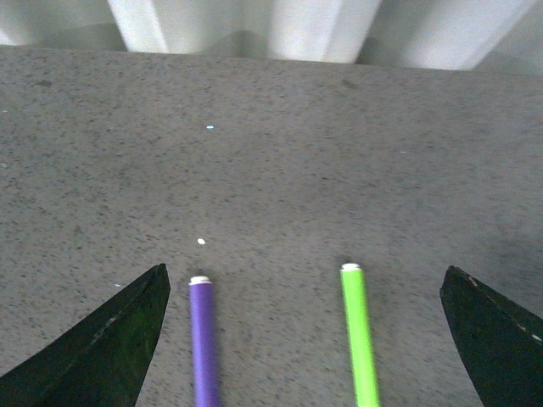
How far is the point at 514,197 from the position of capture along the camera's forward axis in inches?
12.32

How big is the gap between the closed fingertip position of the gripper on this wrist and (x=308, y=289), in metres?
0.170

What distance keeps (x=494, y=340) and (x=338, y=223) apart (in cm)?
21.0

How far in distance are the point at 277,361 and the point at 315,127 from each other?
0.678 feet

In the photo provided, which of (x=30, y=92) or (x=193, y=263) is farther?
(x=30, y=92)

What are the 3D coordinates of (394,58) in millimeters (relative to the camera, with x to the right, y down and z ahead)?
(136, -166, 372)

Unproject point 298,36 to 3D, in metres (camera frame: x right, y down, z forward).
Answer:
(0.026, -0.169, 0.330)

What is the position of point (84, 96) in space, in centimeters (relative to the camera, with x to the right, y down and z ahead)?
(-17.4, -10.5, 31.2)

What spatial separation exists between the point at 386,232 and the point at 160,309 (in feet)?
0.768

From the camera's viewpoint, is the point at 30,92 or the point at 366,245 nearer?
the point at 366,245

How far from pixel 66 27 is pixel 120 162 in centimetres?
18.5

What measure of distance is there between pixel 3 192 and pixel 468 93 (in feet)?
1.472

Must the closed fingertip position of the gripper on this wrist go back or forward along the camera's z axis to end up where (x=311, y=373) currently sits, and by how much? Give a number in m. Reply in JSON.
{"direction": "forward", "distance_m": 0.142}

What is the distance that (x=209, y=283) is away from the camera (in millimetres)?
251

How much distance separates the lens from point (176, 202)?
282mm

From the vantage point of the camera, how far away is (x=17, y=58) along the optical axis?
32.2 cm

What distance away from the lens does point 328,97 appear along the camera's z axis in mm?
337

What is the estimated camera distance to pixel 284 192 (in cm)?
29.4

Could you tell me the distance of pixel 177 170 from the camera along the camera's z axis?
0.959 feet

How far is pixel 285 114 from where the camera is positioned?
0.325 metres

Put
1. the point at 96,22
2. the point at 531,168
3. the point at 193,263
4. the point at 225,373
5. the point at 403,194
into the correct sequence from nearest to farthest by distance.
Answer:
the point at 225,373 < the point at 193,263 < the point at 403,194 < the point at 531,168 < the point at 96,22

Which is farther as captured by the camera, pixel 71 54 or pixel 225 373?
pixel 71 54

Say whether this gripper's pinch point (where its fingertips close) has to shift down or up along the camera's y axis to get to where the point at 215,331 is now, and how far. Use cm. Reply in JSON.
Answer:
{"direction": "down", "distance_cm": 6.9}

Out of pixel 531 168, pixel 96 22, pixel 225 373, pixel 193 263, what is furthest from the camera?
pixel 96 22

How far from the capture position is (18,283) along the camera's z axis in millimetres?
248

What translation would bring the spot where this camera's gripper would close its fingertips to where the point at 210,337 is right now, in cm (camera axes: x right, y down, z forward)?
(-5.2, 7.0, 13.7)
